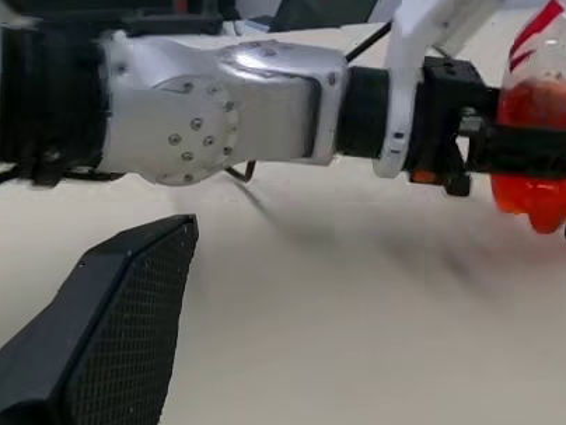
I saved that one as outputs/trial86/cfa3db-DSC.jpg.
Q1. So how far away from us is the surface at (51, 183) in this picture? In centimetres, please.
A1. Approximately 25.3 cm.

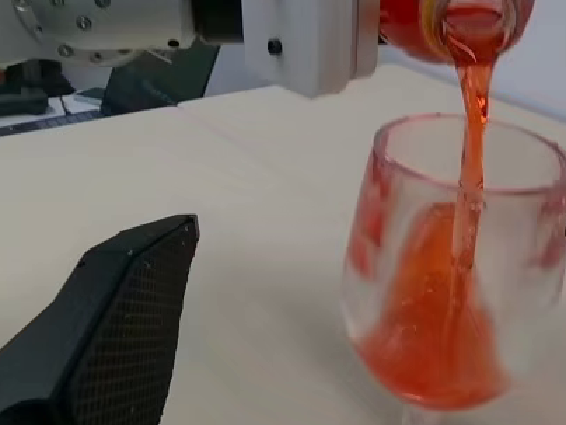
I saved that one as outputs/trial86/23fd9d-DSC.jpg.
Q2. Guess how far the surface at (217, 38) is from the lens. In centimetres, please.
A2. Roughly 21.5 cm from the viewpoint.

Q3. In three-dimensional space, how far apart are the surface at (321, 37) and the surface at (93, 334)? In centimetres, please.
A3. It comes to 12.6 cm.

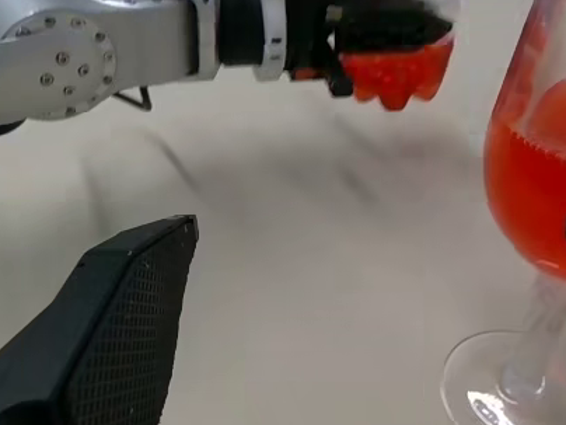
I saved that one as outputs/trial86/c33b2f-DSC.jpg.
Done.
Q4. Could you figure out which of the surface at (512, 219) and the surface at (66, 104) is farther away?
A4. The more distant is the surface at (66, 104).

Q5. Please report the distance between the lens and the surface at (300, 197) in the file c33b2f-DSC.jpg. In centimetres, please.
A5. Estimated at 35.4 cm.

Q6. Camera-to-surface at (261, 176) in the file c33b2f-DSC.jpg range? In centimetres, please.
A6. Roughly 37.4 cm.

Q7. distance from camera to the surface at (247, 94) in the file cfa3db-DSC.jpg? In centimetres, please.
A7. I'd say 25.9 cm.

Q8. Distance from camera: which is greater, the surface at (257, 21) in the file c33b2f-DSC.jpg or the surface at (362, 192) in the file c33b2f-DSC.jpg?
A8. It's the surface at (362, 192) in the file c33b2f-DSC.jpg.

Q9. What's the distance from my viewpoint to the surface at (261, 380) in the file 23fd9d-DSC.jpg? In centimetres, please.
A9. The surface at (261, 380) in the file 23fd9d-DSC.jpg sits about 31.0 cm away.

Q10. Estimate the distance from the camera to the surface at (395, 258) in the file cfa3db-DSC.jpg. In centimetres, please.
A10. Close to 32.1 cm.

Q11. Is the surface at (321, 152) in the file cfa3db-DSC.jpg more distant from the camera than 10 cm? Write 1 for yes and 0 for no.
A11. 1

